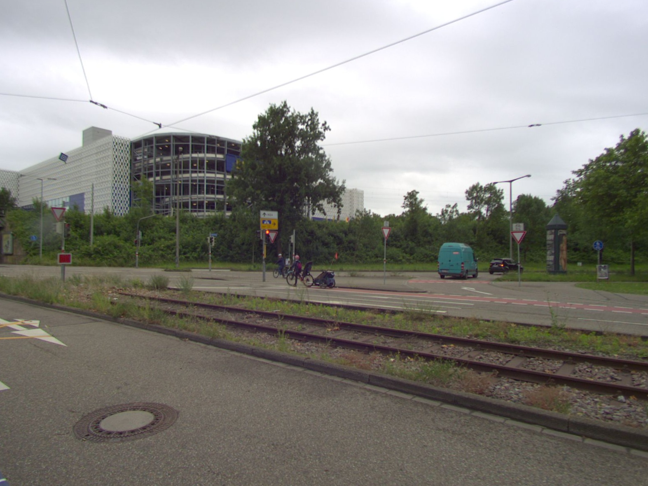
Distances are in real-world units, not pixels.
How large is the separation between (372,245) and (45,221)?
42.9 meters

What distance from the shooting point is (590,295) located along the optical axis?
1914cm

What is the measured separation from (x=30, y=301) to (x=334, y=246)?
5148cm

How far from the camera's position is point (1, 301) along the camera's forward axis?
12.5 meters

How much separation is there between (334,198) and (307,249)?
8378 mm

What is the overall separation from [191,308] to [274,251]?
1836 inches

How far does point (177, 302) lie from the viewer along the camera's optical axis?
12605 mm

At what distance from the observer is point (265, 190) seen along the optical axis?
52.4m

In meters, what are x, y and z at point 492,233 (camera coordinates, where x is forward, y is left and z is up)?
(76.34, -29.93, 1.62)

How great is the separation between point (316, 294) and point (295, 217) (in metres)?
37.4

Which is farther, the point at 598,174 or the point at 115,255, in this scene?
the point at 115,255

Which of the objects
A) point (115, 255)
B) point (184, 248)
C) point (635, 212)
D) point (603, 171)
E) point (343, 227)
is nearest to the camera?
point (635, 212)

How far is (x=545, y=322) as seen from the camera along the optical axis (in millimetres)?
10167

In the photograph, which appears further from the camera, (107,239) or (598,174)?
(107,239)

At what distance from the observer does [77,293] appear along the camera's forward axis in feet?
51.5

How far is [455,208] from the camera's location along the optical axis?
5963cm

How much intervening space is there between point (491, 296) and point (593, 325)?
27.9 feet

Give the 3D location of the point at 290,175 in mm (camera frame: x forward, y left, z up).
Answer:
(51680, 4287, 8256)

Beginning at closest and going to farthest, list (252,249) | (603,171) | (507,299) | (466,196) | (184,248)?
(507,299) → (603,171) → (184,248) → (252,249) → (466,196)

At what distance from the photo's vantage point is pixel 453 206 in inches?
2358

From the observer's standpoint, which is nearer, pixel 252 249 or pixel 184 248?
pixel 184 248

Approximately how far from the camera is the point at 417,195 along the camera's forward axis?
213 feet

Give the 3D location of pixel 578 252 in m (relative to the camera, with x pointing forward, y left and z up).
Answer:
(75.46, -44.04, -1.51)
